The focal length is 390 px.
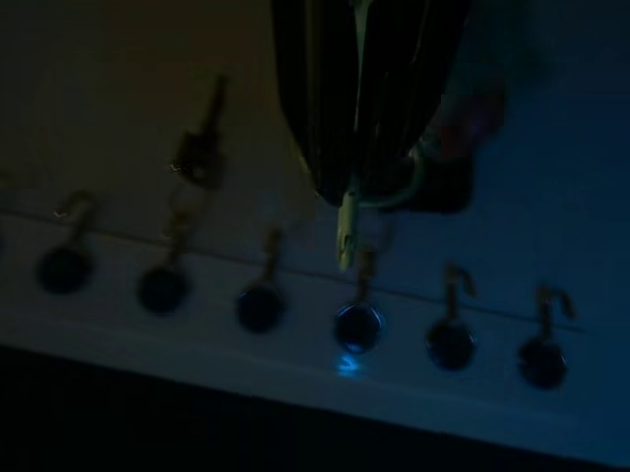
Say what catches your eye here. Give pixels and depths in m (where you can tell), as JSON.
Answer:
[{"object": "hook", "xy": [357, 327], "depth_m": 0.173}, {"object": "key ring", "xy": [394, 192]}]

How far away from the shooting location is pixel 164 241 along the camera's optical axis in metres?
0.172

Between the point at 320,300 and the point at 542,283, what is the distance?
103 mm

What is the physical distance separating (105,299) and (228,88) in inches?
4.28

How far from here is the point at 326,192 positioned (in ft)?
0.316

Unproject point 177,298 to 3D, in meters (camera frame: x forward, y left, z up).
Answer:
(0.172, 0.061, -0.024)

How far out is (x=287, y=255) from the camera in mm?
175

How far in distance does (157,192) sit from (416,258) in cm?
12.0

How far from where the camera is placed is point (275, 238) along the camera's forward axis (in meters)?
0.176

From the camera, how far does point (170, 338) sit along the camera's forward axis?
0.171 m

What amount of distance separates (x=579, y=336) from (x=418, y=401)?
0.080 m

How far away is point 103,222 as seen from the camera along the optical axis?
171mm

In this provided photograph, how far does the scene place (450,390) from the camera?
0.574 ft

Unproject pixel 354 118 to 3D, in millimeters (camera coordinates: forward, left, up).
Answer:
(80, -8, 26)

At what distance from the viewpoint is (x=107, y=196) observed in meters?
0.171
